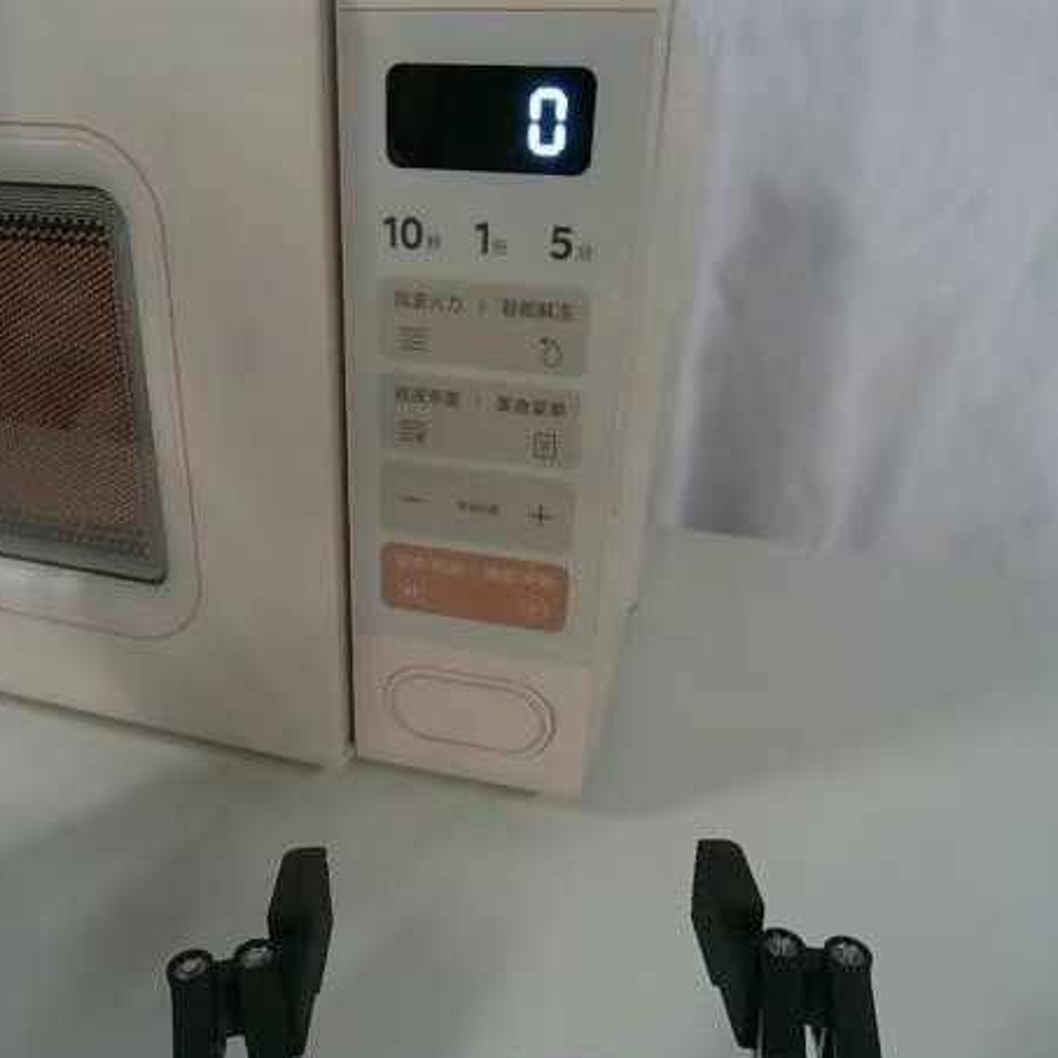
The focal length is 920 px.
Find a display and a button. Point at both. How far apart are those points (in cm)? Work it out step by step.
Display: pixel (456, 117), depth: about 22.8 cm
Button: pixel (447, 706), depth: about 30.6 cm
Offset in the image plane: about 15.8 cm
Depth offset = 30.6 - 22.8 = 7.8 cm
Total distance = sqrt(offset in the image plane^2 + depth offset^2) = sqrt(15.8^2 + 7.8^2) = 17.6 cm
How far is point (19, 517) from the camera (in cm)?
32.8
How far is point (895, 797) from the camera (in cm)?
33.6
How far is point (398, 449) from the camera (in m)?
0.270
